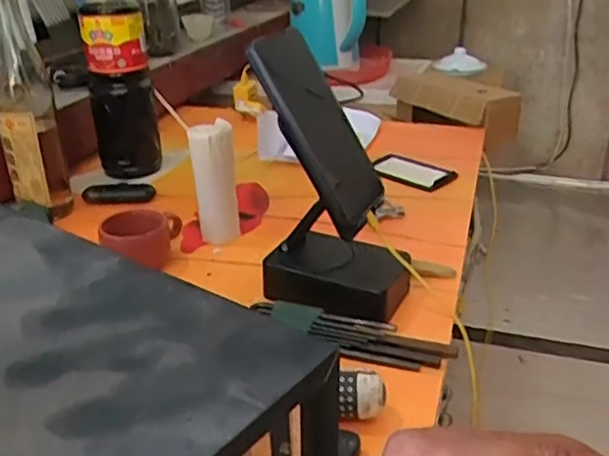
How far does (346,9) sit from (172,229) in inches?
33.19

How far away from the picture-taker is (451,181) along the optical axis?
2.561ft

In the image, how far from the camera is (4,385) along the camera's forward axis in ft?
0.637

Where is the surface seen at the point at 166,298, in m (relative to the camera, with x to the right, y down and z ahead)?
(-0.051, 0.026, 0.235)

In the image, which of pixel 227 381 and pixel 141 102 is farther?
pixel 141 102

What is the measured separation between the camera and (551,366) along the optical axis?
1288 mm

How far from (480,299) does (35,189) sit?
3.525 ft

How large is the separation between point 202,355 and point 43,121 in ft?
1.949

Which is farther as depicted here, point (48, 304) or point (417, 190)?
point (417, 190)

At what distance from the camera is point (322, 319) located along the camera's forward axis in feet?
1.708

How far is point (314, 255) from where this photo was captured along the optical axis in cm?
59.1

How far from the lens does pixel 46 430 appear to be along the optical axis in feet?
0.578

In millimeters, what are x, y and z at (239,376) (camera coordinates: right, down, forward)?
(-20, 45, 194)

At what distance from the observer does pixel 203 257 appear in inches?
25.92

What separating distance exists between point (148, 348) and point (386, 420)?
0.272 metres

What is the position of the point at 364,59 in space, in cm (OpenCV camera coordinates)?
(14.1, -39.3, 148.2)

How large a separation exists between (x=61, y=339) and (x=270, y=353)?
7.2 centimetres

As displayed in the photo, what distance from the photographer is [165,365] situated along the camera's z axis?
20.1cm

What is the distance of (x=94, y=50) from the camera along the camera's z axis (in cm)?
75.4

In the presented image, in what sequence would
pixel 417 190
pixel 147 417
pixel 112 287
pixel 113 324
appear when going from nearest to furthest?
pixel 147 417 → pixel 113 324 → pixel 112 287 → pixel 417 190

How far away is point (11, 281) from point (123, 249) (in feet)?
1.175

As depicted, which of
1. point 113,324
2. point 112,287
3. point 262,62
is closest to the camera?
point 113,324

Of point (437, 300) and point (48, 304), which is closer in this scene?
point (48, 304)
